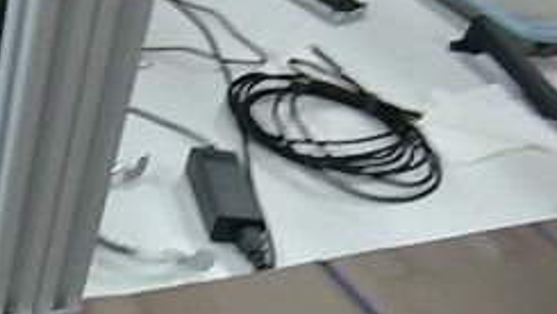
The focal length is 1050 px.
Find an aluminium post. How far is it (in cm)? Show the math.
Location: (67, 17)
Opposite edges: (7, 13), (142, 41)
Apparent size = sqrt((142 - 7)**2 + (41 - 13)**2) = 138 px
Physical size ~ 6.6 cm
Depth = focal length * physical size / apparent size = 1050 * 6.6 / 138 = 50.2 cm
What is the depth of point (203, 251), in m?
0.858
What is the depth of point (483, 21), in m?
1.351
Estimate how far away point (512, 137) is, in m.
1.193
